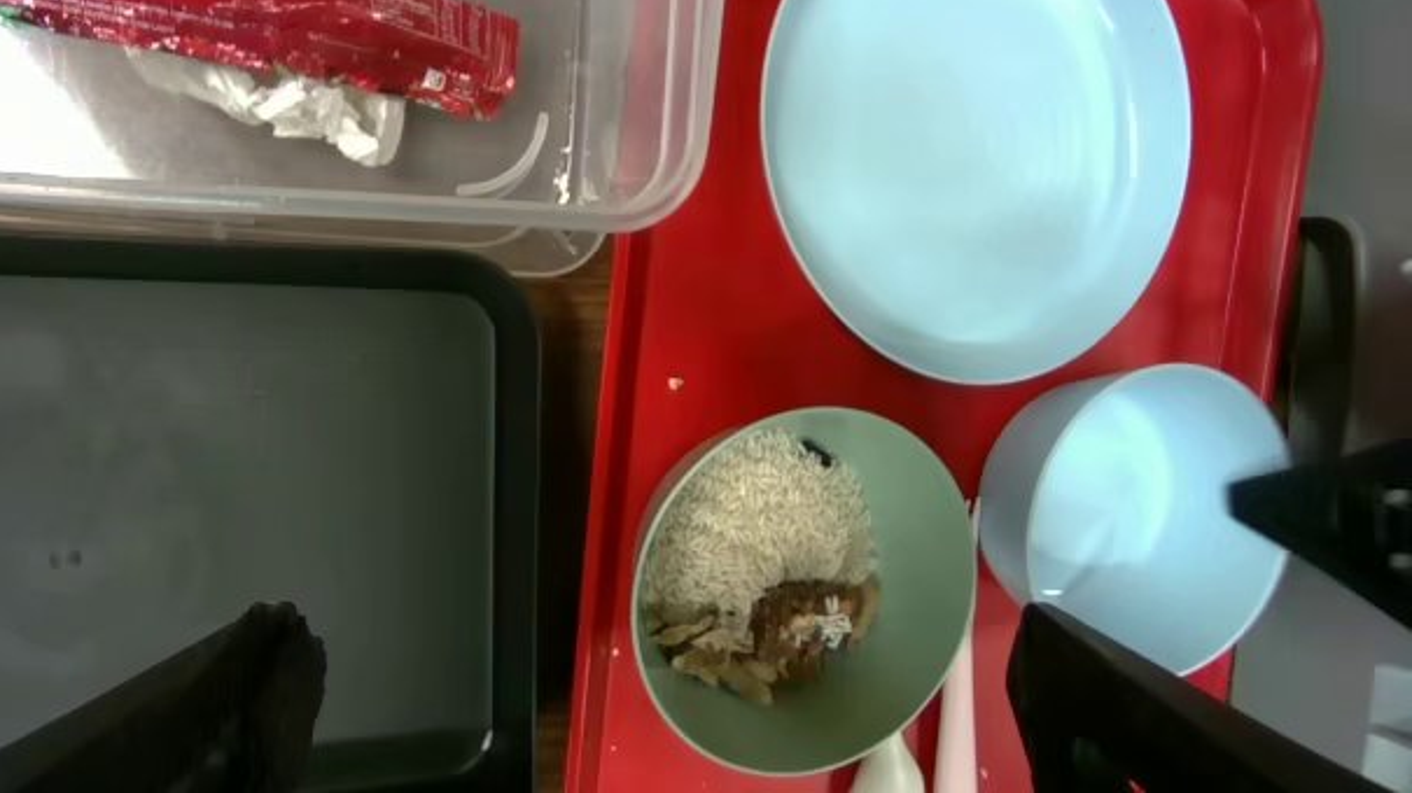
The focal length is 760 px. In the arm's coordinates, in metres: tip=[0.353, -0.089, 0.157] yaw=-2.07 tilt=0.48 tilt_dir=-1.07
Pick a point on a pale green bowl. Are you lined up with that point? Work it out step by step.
Pale green bowl: at (839, 714)
Spot straight below the gripper: (542, 468)
Error right in the image ≈ 0.102 m
Error up in the image ≈ -0.091 m
Image right, in the arm's axes = (cos(yaw), sin(yaw)) = (cos(-2.07), sin(-2.07)) = (-0.479, -0.878)
Image up, in the arm's axes = (-sin(yaw), cos(yaw)) = (0.878, -0.479)
Move = error right × image right + error up × image up = 0.102 × (-0.479, -0.878) + (-0.091) × (0.878, -0.479) = (-0.129, -0.046) m
Target = tip + move = (0.353, -0.089) + (-0.129, -0.046) = (0.224, -0.135) m
Distance to move = √((-0.129)² + (-0.046)²) = 0.137 m
Lined up (within 0.02 m)? 0.137 ≥ 0.02, so no
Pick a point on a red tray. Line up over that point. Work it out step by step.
Red tray: at (724, 327)
Spot straight below the gripper: (542, 468)
Error right in the image ≈ 0.069 m
Error up in the image ≈ 0.041 m
Image right, in the arm's axes = (cos(yaw), sin(yaw)) = (cos(-2.07), sin(-2.07)) = (-0.479, -0.878)
Image up, in the arm's axes = (-sin(yaw), cos(yaw)) = (0.878, -0.479)
Move = error right × image right + error up × image up = 0.069 × (-0.479, -0.878) + 0.041 × (0.878, -0.479) = (0.003, -0.080) m
Target = tip + move = (0.353, -0.089) + (0.003, -0.080) = (0.356, -0.169) m
Distance to move = √(0.003² + (-0.080)²) = 0.080 m
Lined up before the move (within 0.02 m)? 0.080 ≥ 0.02, so no
